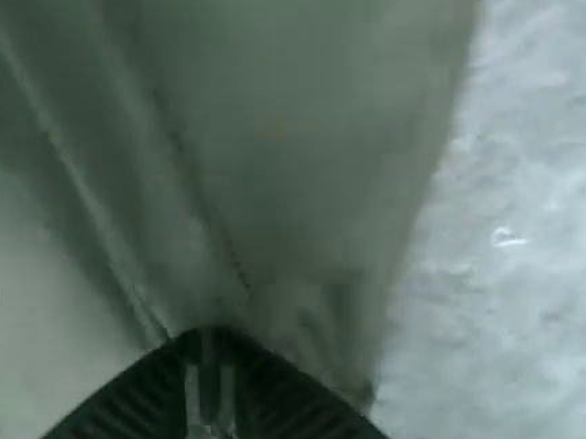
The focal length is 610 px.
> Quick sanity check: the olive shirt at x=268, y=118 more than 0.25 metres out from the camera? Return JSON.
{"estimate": false}
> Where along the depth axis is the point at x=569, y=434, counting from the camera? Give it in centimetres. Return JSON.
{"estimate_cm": 17.0}
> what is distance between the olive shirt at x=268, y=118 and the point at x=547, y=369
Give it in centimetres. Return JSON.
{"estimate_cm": 9.9}
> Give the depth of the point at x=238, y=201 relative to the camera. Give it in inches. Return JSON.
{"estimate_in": 4.9}
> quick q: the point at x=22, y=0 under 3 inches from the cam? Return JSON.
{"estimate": false}
